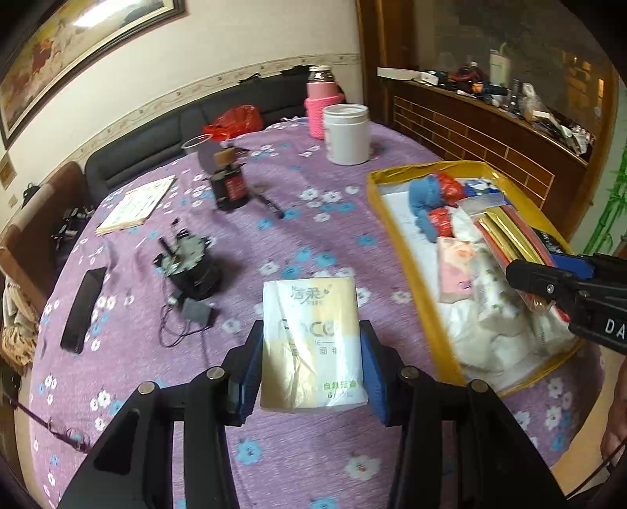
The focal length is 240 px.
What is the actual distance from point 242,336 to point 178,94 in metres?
1.74

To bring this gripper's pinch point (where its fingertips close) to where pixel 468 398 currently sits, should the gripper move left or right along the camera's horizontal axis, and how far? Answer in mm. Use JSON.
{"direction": "right", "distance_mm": 53}

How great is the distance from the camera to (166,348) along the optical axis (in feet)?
0.72

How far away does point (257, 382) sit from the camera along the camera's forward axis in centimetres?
8.7

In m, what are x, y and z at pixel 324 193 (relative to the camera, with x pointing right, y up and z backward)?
(0.018, 0.111, -0.368)

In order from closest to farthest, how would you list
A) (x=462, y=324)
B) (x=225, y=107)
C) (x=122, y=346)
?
(x=462, y=324) < (x=122, y=346) < (x=225, y=107)

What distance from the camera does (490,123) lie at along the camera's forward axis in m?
0.59

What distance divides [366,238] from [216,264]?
0.19 meters

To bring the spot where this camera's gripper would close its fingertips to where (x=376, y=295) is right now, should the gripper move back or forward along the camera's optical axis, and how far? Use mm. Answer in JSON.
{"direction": "forward", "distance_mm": 107}

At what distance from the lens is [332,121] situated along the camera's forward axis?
368 mm

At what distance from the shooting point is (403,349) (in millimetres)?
200

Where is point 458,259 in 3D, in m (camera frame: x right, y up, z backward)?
(0.154, 0.005, -0.221)

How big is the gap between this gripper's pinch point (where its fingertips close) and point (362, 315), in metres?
0.11

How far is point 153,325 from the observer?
24.1 cm

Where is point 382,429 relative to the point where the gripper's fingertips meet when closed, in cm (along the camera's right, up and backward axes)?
(5.6, -9.8, -2.3)

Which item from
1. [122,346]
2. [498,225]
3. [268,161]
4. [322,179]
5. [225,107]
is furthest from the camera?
[225,107]

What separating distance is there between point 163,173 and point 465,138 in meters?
1.10

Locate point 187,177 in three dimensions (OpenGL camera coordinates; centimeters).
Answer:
(-30.6, 21.0, -50.3)

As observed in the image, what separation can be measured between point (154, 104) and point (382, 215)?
5.784 ft

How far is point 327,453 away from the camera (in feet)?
0.48

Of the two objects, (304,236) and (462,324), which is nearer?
(462,324)

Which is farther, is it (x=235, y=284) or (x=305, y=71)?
(x=305, y=71)

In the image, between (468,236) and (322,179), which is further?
(322,179)

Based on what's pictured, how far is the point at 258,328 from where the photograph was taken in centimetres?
10.8

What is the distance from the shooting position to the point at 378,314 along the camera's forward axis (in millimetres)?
226

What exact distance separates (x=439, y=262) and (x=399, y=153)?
29.1 cm

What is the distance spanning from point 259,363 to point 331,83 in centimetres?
56.1
